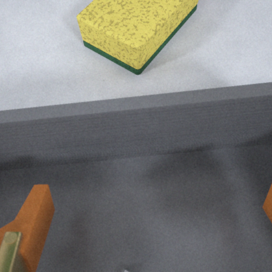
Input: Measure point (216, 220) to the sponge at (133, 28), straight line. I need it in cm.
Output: 14.2 centimeters
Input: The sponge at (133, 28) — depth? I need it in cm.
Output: 18.0 centimeters
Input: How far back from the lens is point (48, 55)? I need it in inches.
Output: 8.4 inches
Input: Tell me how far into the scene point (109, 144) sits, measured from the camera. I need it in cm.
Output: 14.4 centimeters
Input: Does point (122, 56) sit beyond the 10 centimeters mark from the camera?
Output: Yep
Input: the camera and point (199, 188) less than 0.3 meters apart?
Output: Yep
